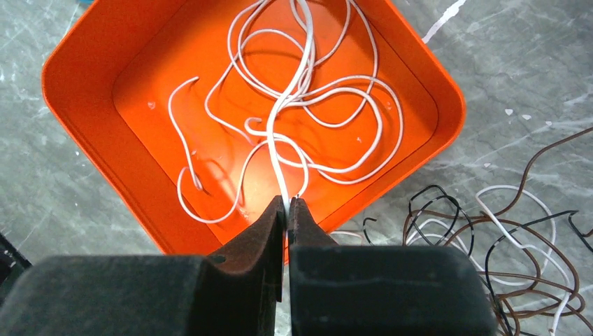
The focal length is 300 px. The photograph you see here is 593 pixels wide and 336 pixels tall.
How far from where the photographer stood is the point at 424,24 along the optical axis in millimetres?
192

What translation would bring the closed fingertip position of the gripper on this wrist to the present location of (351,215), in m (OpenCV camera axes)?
(0.032, 0.007, 0.011)

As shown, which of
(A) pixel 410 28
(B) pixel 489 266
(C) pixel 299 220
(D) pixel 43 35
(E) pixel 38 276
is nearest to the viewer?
(E) pixel 38 276

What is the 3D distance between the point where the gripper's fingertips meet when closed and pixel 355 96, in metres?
0.094

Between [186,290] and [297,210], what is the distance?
89 mm

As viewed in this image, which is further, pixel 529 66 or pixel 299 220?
pixel 529 66

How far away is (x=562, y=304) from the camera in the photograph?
0.609ft

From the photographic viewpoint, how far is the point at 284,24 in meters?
0.205

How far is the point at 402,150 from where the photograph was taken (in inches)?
7.92

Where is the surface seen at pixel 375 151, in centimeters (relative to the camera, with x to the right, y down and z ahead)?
(5.0, -1.0, 20.4)

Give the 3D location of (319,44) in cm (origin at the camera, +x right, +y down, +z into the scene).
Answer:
(1.2, -8.1, 20.2)

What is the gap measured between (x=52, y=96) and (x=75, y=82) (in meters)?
0.019

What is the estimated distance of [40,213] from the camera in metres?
0.266

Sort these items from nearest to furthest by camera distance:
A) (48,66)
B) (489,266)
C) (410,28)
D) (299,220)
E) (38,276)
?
(38,276) → (299,220) → (410,28) → (48,66) → (489,266)

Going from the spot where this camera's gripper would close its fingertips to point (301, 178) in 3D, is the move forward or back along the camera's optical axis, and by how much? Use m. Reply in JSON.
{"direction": "forward", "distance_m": 0.066}

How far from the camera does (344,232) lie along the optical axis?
0.217m

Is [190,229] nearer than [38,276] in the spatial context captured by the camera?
No

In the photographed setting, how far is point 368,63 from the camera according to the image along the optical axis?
0.649 ft

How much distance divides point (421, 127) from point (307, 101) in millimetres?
77

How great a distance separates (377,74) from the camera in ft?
0.650

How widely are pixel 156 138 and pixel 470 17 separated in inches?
9.18

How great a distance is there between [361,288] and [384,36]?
0.626ft

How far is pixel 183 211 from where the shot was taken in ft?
0.726

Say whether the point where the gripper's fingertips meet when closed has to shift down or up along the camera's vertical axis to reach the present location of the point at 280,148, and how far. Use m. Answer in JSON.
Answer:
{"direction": "up", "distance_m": 0.031}

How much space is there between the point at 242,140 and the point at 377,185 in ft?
0.332

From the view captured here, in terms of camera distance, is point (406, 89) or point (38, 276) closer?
point (38, 276)

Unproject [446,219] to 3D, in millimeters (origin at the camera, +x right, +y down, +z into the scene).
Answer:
(98, 36, 205)
